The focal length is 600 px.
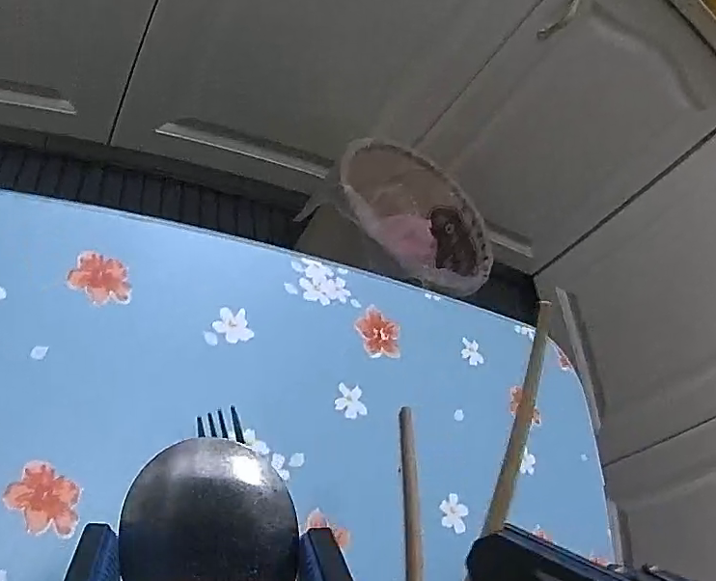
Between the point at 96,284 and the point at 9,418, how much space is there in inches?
2.97

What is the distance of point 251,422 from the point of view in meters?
0.252

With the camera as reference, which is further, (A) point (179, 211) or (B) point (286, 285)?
(A) point (179, 211)

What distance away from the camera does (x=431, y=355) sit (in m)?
0.340

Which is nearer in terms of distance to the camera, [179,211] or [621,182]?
[179,211]

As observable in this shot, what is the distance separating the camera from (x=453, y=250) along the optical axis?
3.138 feet

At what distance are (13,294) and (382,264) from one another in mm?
591

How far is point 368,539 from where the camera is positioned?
0.831ft

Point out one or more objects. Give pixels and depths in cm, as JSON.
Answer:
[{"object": "large metal spoon", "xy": [209, 528], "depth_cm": 10.8}]

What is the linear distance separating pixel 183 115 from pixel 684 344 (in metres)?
0.923

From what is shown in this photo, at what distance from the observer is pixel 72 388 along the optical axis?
21.4 cm

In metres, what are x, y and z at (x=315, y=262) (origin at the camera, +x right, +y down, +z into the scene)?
(-0.023, -0.016, 0.326)

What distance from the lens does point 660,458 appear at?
3.107 ft

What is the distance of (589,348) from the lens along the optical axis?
115.8 cm

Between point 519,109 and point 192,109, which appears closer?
point 192,109

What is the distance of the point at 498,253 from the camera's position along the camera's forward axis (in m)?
1.243

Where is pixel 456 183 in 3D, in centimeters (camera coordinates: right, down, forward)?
(16.6, -17.6, 96.4)

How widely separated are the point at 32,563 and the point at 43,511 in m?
0.021
